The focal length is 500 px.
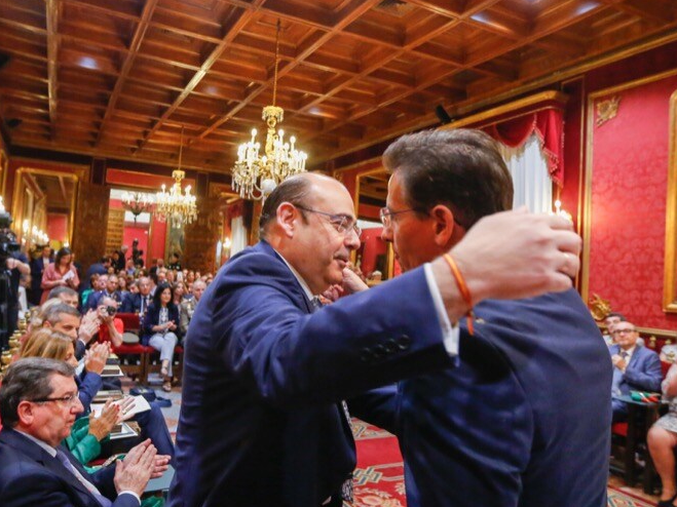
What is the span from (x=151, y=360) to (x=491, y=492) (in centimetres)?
729

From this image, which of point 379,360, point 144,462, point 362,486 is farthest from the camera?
point 362,486

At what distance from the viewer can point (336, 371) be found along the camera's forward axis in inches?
22.9

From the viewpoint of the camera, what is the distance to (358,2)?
16.7 ft

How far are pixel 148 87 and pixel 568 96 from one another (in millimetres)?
6036

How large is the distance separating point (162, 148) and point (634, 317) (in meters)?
9.93

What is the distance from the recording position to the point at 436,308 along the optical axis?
58 cm

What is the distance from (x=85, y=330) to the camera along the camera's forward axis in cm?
378

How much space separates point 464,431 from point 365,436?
4.45 m

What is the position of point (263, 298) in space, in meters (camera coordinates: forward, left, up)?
(0.77, 0.12, -0.07)

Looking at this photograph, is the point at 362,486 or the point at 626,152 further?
the point at 626,152

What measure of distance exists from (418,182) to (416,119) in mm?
7715

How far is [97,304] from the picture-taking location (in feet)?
21.2

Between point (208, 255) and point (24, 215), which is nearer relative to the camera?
point (208, 255)

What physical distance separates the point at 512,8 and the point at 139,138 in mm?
8112

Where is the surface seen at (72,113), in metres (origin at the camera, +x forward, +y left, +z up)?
(9.13, 5.19, 2.72)

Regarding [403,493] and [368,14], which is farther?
[368,14]

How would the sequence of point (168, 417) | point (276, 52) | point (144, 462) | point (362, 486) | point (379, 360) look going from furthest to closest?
point (276, 52)
point (168, 417)
point (362, 486)
point (144, 462)
point (379, 360)

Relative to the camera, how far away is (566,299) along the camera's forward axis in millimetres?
855

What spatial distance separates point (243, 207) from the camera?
1342 centimetres

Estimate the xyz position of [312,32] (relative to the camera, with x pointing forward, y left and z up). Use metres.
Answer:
(5.90, 0.33, 2.65)

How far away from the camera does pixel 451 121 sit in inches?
289

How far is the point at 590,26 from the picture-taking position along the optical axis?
18.5 ft
